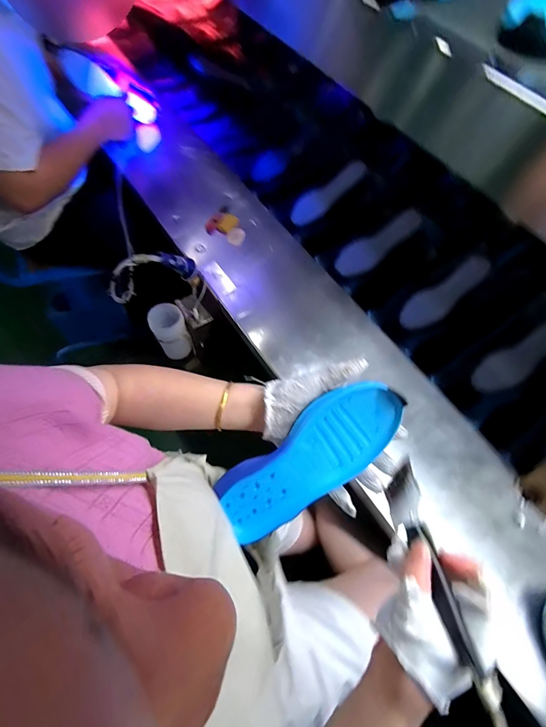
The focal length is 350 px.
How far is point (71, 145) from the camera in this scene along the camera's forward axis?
2.507ft

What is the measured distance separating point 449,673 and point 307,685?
0.297 m

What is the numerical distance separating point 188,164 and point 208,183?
13.3 centimetres

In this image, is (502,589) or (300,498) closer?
(300,498)

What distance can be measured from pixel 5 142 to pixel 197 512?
0.817m

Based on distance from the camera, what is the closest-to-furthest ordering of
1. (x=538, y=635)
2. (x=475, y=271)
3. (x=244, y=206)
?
(x=538, y=635), (x=475, y=271), (x=244, y=206)

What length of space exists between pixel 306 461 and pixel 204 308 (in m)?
0.496

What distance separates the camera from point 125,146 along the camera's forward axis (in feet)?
3.184

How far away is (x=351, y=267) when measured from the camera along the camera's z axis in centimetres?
84.7

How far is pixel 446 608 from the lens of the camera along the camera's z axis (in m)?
0.258

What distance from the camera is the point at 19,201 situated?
782 millimetres

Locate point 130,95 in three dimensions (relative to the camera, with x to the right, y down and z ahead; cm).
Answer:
(-37.1, -69.9, 90.5)

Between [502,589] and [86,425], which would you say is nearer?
[86,425]

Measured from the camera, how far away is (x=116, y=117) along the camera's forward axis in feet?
2.758

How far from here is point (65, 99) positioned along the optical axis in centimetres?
89.1

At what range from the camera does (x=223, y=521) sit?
1.013ft

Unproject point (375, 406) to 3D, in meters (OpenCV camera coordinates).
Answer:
(0.114, 0.047, 0.383)

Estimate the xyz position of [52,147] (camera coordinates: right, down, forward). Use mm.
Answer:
(-462, -454, 728)

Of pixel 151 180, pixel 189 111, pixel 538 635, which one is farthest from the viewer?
pixel 189 111

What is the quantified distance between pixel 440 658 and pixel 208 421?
0.972 ft

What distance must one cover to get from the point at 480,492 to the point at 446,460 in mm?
68

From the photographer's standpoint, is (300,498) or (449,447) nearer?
(300,498)

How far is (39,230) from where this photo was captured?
36.77 inches
